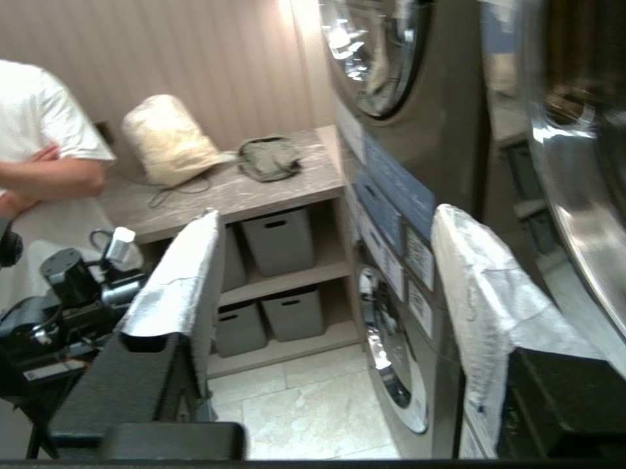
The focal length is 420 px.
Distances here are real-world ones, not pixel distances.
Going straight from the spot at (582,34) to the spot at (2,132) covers 44.9 inches.
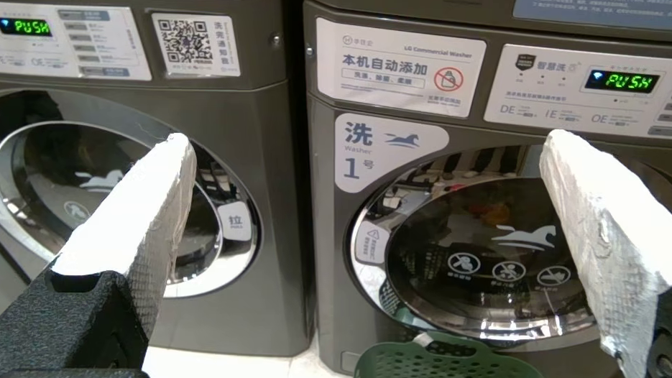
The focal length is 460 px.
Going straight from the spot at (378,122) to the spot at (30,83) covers 19.3 inches.
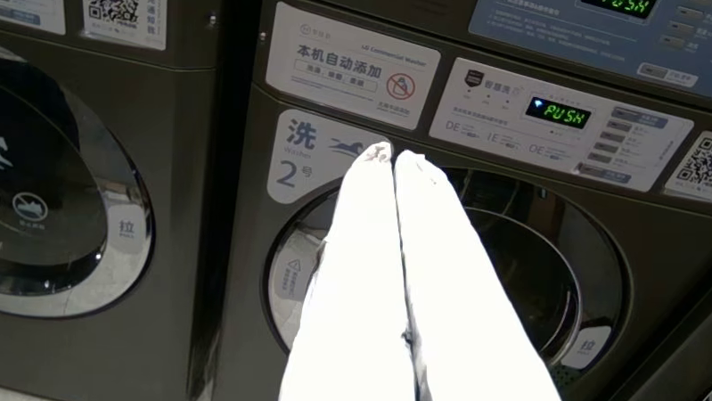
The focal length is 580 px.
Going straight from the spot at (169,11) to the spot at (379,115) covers 10.8 inches.
